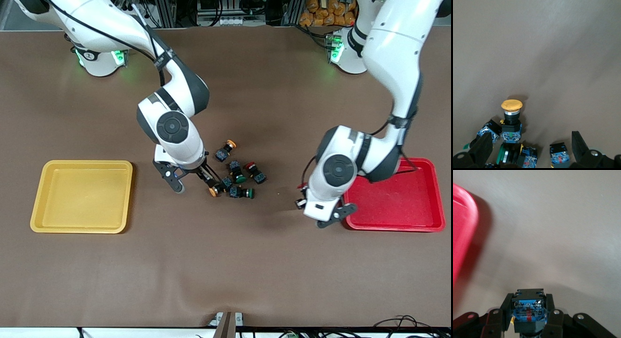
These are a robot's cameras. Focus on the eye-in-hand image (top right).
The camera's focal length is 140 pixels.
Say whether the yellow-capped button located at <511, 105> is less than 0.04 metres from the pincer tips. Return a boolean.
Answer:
false
